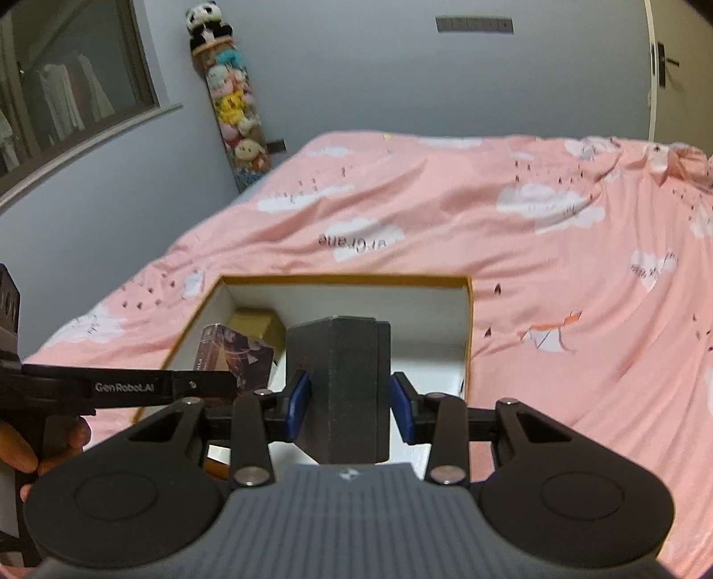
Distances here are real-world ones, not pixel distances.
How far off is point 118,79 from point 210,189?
3.072 ft

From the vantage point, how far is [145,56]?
1219 mm

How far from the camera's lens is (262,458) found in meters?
0.062

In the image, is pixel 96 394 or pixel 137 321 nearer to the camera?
pixel 96 394

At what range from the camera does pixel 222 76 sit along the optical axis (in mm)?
1529

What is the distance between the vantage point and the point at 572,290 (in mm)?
403

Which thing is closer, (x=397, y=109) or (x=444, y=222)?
(x=444, y=222)

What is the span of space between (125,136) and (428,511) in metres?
1.790

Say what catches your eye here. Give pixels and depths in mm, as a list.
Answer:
- orange box (468,321): 290 mm
- maroon box (234,354): 224 mm
- dark grey box (343,383): 128 mm
- pink bed cover (557,249): 464 mm

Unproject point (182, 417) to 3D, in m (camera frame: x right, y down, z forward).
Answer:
(-0.044, 0.032, 0.076)

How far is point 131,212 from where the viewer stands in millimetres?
1322

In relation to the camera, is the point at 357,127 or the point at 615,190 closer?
the point at 615,190

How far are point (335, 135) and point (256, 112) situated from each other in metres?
1.046

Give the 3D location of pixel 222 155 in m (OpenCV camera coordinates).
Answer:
(-0.822, -0.914, 1.891)

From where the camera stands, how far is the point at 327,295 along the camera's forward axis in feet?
1.204

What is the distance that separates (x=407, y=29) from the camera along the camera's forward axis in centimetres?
132.9

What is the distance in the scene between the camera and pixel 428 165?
0.600 metres

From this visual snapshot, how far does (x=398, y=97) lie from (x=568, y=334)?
5.639 ft
